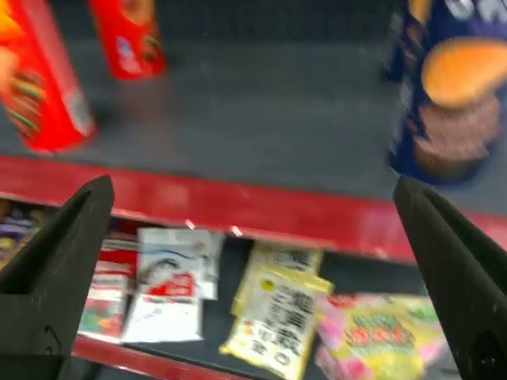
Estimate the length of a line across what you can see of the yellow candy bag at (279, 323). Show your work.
Actual span ~ 18.5 cm
Edge pixels: (260, 367), (302, 273)
Apparent span = sqrt((302 - 260)**2 + (367 - 273)**2) = 103 px
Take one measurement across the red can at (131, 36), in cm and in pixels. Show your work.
Actual span ~ 6.6 cm
Edge pixels: (101, 43), (158, 31)
Apparent span = sqrt((158 - 101)**2 + (43 - 31)**2) = 58 px
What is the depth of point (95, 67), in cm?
48.6
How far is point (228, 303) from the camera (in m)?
0.671
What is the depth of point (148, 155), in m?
0.313
